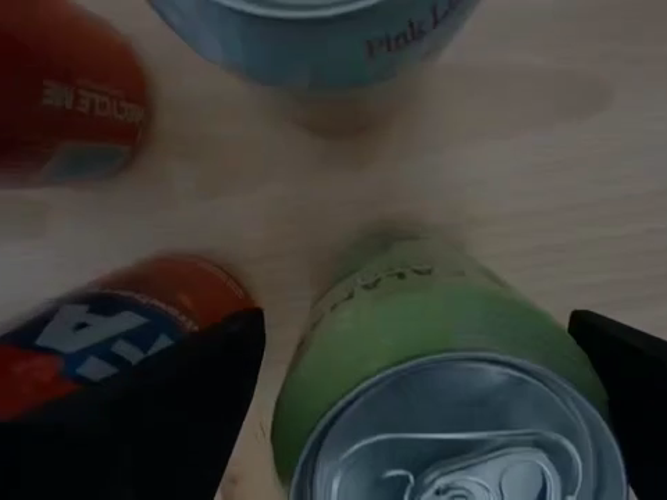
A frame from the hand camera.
Q1. Between the surface at (x=66, y=149) and the surface at (x=489, y=389), which is further from where the shot was taken?
[A] the surface at (x=489, y=389)
[B] the surface at (x=66, y=149)
A1. B

Q2. distance from camera to the surface at (x=116, y=140)?
[A] 6.4 in
[B] 3.4 in
A2. A

Q3. What's the distance from my viewpoint to the surface at (x=514, y=377)?
[A] 1.5 in
[B] 2.7 in
A3. B

Q4. What's the z-distance of the surface at (x=135, y=156) from the camera?
[A] 7.2 in
[B] 3.7 in
A4. A

Q5. which one closer to camera, the surface at (x=131, y=31) or the surface at (x=498, y=343)?
[A] the surface at (x=131, y=31)
[B] the surface at (x=498, y=343)
A5. B

Q6. The surface at (x=135, y=156) and the surface at (x=514, y=377): distance?
[A] 1.7 in
[B] 0.8 in
[C] 3.3 in
[D] 6.5 in
A6. D

